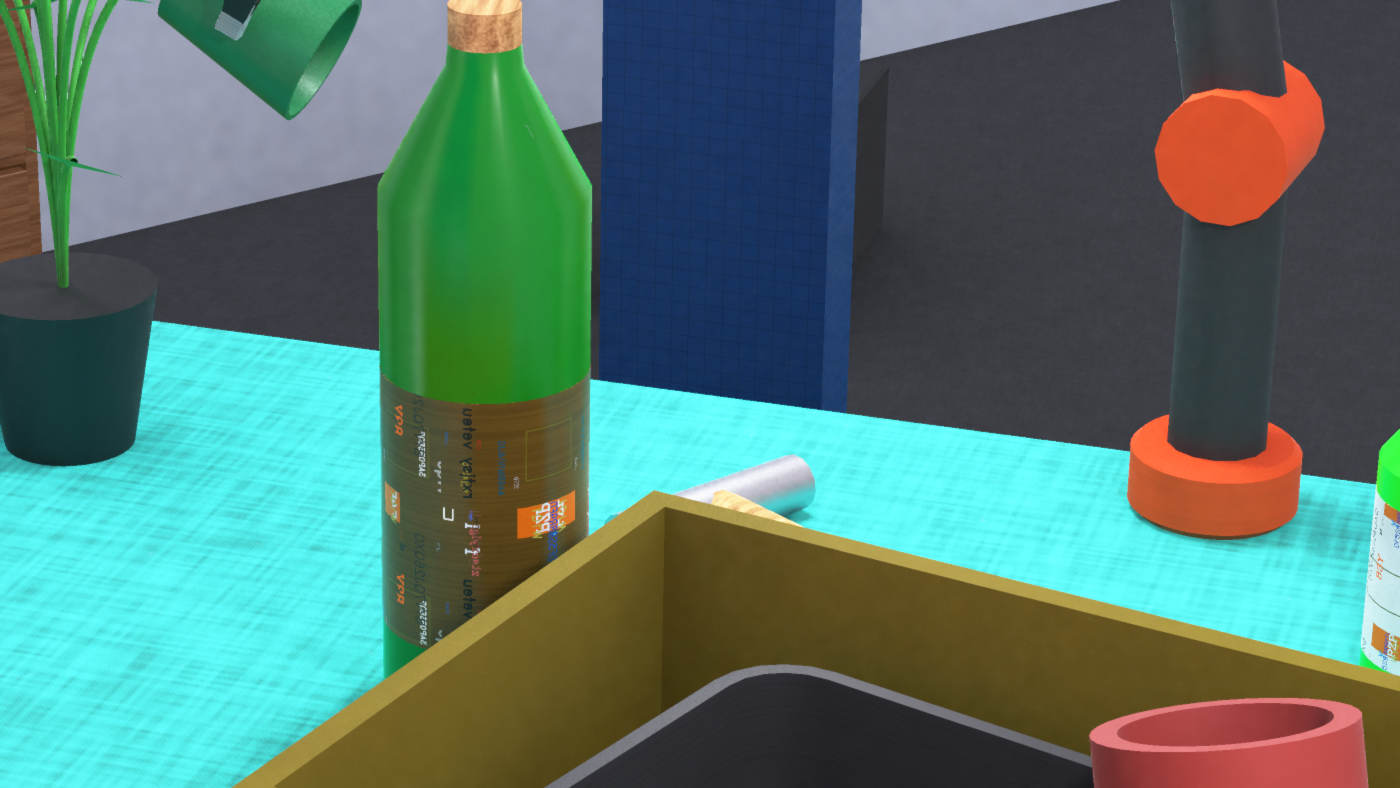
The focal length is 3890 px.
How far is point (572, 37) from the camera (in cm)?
501.9
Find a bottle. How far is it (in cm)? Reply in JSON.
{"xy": [480, 339], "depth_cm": 157.1}
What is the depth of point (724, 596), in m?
1.58
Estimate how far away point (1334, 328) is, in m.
4.47
